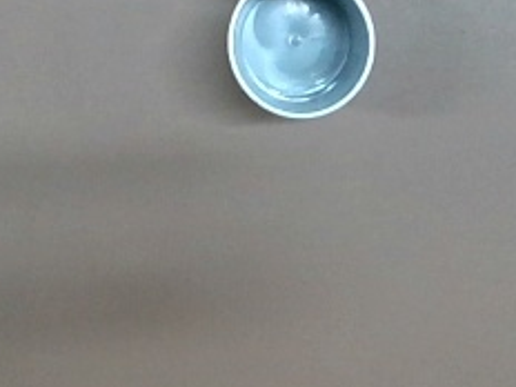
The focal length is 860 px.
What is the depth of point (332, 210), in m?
0.590
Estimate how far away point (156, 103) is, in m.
0.579
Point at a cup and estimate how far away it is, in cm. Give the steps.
Pixel: (301, 27)
Edge pixels: (230, 25), (375, 32)
Span in pixels = √((375 - 230)² + (32 - 25)²) = 145 px
Actual span ≈ 9.0 cm
Distance from the camera = focal length × actual span / span in pixels = 860 × 9.0 / 145 = 53.4 cm
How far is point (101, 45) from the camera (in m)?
0.572
